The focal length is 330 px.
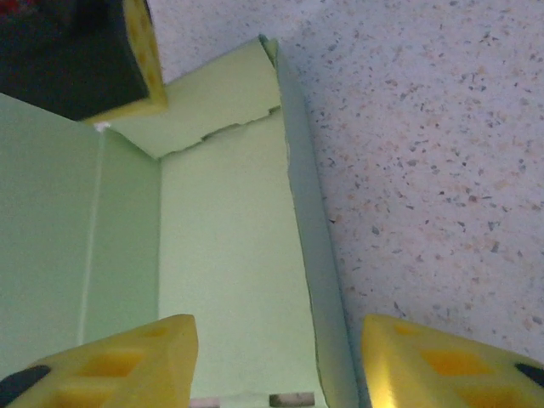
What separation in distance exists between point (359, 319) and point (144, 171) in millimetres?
143

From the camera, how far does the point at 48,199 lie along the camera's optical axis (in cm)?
13.8

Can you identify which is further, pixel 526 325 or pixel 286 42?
pixel 286 42

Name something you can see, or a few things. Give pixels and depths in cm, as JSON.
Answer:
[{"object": "paper box", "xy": [319, 255], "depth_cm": 12.9}]

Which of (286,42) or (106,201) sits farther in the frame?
(286,42)

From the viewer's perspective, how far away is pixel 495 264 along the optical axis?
0.410 feet

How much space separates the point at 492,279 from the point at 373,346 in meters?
0.071

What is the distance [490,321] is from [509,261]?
24 millimetres

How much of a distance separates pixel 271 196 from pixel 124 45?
9.3cm

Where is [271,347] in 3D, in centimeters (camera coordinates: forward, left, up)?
(14.8, 0.1, -6.2)

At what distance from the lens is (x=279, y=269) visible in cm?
15.8

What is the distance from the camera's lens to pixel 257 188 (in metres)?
0.178

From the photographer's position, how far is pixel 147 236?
0.186 metres

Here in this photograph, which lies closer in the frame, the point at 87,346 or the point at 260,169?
the point at 87,346

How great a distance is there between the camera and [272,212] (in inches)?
6.69

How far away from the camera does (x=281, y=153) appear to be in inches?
7.04

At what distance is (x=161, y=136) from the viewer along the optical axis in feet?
0.624

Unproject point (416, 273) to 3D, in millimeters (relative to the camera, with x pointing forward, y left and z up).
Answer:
(135, -58, -27)
